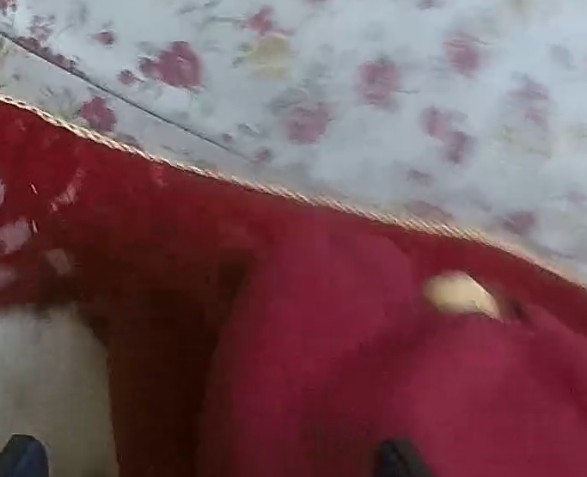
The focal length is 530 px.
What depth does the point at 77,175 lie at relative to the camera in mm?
248

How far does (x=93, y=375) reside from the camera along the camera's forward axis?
17.5 cm

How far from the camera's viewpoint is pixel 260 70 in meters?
0.277

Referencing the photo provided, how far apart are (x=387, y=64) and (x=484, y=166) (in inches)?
3.93

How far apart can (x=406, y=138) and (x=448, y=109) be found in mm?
33

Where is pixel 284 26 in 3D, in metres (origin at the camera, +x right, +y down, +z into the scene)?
(-0.002, -0.115, 0.269)

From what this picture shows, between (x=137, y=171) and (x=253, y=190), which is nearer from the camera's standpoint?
(x=137, y=171)

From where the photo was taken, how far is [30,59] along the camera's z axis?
9.68 inches

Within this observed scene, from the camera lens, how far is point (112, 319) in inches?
7.67

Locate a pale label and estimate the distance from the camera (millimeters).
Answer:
[460, 293], 291 millimeters

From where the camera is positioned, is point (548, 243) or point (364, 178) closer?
point (364, 178)

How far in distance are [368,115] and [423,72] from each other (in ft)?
0.143

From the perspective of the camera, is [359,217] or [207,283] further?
[359,217]

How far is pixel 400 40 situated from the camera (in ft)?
0.944

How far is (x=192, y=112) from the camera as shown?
281 mm

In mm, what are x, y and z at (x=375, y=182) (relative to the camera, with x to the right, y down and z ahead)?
(52, -35, 330)

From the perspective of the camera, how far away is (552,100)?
12.98 inches

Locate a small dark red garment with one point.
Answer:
(434, 456)

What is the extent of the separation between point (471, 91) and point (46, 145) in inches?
9.87
